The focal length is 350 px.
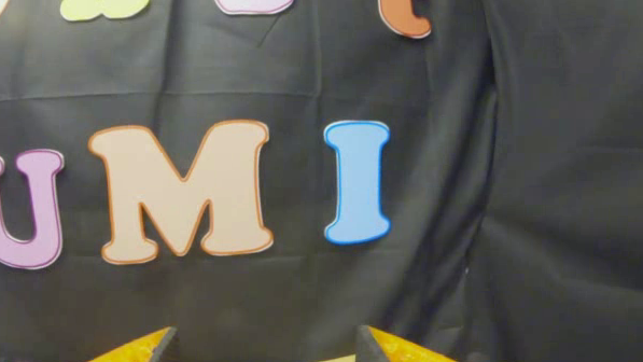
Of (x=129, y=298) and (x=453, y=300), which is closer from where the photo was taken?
(x=129, y=298)

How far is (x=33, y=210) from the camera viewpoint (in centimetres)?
57.7

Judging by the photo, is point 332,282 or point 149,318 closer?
point 149,318

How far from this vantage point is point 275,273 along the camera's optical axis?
765 millimetres

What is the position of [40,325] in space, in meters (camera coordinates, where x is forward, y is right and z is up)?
(0.569, -0.653, -0.396)

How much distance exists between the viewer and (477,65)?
90.7 cm

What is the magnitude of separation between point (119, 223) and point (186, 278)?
0.657 feet

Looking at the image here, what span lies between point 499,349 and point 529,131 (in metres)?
0.696

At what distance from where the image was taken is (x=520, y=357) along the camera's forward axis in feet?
2.414

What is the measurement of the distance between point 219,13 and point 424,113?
59.3 centimetres

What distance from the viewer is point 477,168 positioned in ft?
3.093

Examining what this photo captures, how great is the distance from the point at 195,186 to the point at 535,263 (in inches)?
33.45

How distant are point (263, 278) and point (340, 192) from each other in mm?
286

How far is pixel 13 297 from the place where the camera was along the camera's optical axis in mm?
547

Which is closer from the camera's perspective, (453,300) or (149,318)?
(149,318)

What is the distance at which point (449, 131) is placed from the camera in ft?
2.946

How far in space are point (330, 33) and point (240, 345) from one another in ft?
2.928

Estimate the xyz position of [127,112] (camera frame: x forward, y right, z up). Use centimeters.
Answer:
(64.6, -39.9, 16.9)

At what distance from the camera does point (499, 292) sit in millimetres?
865

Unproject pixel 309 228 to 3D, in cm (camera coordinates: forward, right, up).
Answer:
(79.2, -2.6, -12.4)

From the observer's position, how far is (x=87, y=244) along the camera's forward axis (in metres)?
0.621
